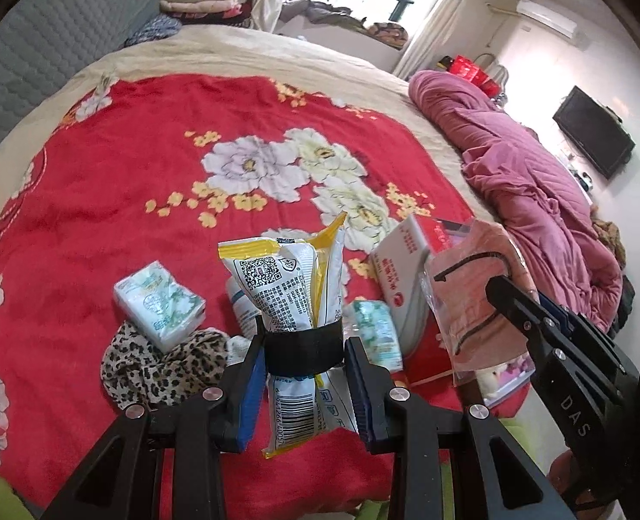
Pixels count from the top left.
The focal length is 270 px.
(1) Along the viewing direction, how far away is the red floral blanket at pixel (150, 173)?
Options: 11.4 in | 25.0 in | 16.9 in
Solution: 11.4 in
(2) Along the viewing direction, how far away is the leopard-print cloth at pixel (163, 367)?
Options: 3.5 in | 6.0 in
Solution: 6.0 in
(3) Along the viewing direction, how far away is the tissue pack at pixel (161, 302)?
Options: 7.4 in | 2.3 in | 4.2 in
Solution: 7.4 in
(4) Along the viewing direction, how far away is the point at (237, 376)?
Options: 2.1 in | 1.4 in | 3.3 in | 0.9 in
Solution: 3.3 in
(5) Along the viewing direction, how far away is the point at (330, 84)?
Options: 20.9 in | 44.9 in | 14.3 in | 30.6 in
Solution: 30.6 in
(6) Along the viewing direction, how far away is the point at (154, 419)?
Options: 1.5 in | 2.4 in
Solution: 2.4 in
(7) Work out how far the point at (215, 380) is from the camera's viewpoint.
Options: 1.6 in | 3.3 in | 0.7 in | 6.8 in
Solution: 6.8 in
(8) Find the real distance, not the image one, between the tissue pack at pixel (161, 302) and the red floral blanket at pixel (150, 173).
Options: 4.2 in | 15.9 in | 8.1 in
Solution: 8.1 in
